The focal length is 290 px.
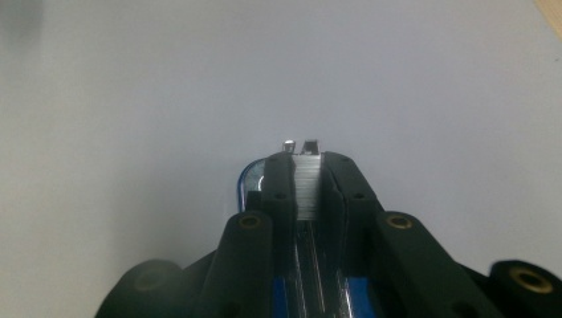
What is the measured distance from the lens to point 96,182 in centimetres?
15.1

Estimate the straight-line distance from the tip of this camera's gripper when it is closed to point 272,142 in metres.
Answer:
0.05

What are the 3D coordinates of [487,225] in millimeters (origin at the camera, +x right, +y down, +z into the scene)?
(107, 35, 148)

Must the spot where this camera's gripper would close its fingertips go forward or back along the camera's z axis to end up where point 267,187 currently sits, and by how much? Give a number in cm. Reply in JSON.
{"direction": "back", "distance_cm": 3.0}

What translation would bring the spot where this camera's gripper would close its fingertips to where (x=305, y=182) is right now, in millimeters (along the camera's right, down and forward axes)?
(0, 2, -12)

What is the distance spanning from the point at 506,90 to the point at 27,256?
0.28 m

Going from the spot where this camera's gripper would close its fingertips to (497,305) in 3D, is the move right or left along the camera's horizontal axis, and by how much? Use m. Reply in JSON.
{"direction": "right", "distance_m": 0.033}

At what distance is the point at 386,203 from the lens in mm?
152

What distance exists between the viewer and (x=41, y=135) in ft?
0.52

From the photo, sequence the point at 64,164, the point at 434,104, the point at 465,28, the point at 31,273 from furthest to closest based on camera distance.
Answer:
1. the point at 465,28
2. the point at 434,104
3. the point at 64,164
4. the point at 31,273

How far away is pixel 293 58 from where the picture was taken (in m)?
0.18

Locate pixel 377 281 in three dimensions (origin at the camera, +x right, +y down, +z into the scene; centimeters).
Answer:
(2.2, 2.8, 6.5)

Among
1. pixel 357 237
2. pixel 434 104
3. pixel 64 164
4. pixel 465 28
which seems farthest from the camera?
pixel 465 28

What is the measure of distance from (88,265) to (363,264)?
0.427 feet

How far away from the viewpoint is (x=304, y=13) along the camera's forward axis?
0.657 ft

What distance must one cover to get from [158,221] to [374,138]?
0.12m

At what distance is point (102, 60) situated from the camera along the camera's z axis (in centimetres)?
18.0

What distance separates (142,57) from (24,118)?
7.4 centimetres

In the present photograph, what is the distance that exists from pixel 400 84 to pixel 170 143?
0.472ft

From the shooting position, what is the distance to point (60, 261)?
0.14 m

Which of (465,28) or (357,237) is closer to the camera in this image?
(357,237)

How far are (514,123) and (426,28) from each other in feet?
0.28

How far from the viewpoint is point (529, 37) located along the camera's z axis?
0.649 ft

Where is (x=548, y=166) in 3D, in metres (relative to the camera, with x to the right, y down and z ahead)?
(0.152, 0.004, 0.162)

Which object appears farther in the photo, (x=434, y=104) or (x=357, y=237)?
(x=434, y=104)

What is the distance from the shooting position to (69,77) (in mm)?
175
